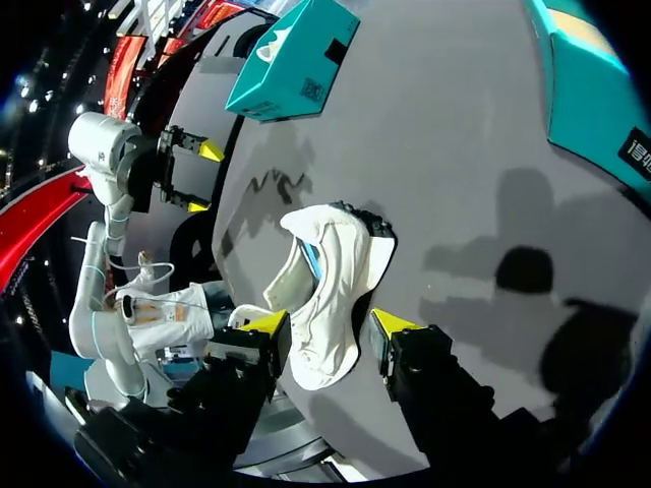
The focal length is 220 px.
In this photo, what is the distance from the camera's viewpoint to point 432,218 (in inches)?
8.70

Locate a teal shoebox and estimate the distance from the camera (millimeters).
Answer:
(295, 56), 299 millimeters

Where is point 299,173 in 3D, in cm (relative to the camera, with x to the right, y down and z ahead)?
(-5.8, -12.6, 42.7)

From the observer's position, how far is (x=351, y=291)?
235 mm

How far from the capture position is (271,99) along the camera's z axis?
37.3 centimetres

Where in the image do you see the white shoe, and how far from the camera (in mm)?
[342, 270], 220 mm

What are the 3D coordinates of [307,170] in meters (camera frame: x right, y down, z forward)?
(-0.039, -0.126, 0.407)

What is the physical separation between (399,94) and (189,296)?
1.550m

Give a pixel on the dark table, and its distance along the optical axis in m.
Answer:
(459, 173), 0.198 m

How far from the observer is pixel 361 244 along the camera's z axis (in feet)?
0.745

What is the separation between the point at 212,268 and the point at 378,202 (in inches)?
109.70

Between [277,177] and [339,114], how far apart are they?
22.2cm

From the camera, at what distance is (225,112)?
2005 millimetres

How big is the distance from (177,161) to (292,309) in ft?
8.281

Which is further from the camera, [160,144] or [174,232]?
[174,232]

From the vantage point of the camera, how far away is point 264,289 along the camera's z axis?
500mm

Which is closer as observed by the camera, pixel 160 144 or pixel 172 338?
pixel 160 144

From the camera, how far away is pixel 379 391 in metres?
0.240

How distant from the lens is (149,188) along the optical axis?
0.251m
